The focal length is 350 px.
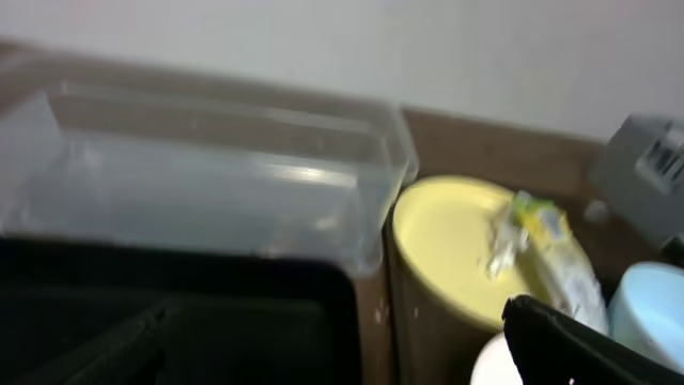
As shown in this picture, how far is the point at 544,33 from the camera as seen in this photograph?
0.518 metres

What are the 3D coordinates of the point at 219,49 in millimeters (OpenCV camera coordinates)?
(-193, -221, 531)

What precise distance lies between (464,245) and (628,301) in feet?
0.419

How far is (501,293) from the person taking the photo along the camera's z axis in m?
0.295

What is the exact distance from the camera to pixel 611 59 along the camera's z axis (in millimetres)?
543

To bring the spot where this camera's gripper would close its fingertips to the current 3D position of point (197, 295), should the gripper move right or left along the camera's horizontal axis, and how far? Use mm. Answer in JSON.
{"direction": "left", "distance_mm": 104}

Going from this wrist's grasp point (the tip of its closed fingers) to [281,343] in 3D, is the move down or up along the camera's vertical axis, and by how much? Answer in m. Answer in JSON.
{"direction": "down", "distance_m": 0.066}

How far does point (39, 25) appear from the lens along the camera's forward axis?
51.0cm

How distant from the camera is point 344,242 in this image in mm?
304

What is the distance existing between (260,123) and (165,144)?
121mm

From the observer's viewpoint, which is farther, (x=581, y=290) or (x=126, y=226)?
(x=126, y=226)

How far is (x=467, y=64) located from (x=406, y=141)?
0.357m

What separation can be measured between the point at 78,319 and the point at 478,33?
1.882 feet

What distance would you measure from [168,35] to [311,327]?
494 millimetres

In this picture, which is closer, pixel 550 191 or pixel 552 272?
pixel 552 272

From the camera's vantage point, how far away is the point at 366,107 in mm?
547

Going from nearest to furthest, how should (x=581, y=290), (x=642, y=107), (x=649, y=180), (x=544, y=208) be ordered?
(x=581, y=290) → (x=544, y=208) → (x=649, y=180) → (x=642, y=107)

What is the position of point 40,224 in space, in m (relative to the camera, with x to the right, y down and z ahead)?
(-0.236, 0.024, 0.266)

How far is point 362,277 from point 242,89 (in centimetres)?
37.8

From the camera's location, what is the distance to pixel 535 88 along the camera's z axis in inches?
22.45

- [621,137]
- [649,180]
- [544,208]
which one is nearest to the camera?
[544,208]

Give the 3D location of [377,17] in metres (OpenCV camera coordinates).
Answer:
(0.048, -0.256, 0.504)

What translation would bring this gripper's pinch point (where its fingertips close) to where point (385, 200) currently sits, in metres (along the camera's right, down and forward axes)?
(0.030, -0.028, 0.157)

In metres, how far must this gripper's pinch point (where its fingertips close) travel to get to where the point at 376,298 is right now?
0.187

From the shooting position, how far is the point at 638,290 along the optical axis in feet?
0.961

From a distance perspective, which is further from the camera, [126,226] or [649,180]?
[649,180]

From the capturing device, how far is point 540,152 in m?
0.545
